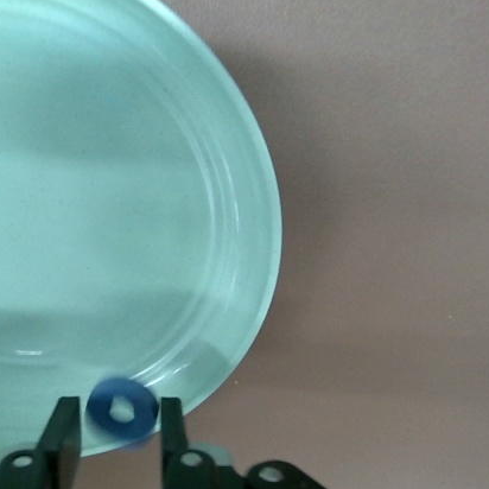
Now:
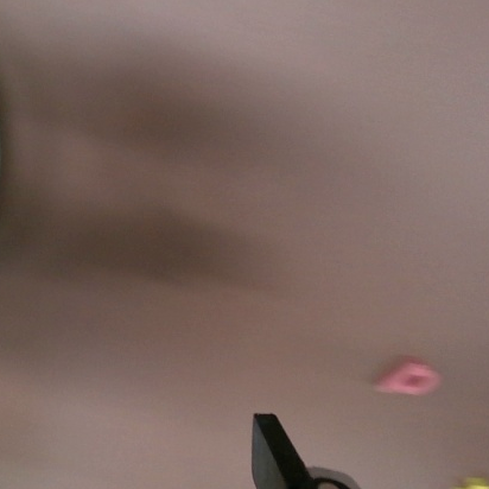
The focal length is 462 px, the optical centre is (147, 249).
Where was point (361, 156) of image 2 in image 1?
out of view
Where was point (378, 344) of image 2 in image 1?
out of view
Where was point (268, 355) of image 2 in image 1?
out of view
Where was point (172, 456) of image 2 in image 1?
out of view
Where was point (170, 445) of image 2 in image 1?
out of view
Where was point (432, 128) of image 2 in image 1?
out of view
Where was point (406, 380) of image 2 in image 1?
out of view
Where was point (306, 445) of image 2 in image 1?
out of view
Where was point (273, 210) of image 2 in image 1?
out of view
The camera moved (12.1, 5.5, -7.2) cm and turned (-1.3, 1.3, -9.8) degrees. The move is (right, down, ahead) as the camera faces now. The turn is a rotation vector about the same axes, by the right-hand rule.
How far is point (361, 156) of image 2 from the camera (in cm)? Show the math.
Match in image 1: out of view, so can't triangulate
Depth: about 25.2 cm
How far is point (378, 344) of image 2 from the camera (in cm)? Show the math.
Match in image 1: out of view, so can't triangulate
Depth: about 31.0 cm
